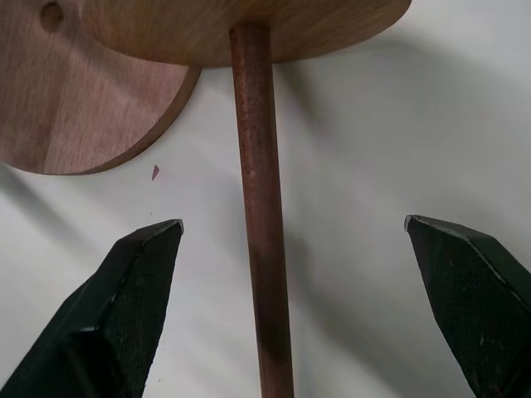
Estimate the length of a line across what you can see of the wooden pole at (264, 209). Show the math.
True size ≈ 1.1 cm
Edges: (245, 211), (281, 209)
Size in the image = sqrt((281 - 245)^2 + (211 - 209)^2) = 36 px
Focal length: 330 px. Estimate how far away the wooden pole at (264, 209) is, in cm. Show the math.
Depth = focal length * true size / size in the image = 330 * 1.1 / 36 = 10.1 cm
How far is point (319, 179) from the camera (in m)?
0.140
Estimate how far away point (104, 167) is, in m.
0.158
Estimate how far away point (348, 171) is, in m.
0.137
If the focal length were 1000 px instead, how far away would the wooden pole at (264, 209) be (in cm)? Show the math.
Depth = focal length * true size / size in the image = 1000 * 1.1 / 36 = 30.6 cm
